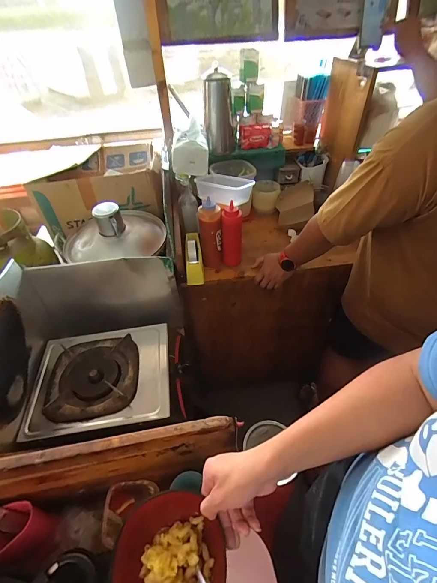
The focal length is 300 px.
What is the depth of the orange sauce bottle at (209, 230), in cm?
95.7
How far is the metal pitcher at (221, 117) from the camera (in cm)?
112.7
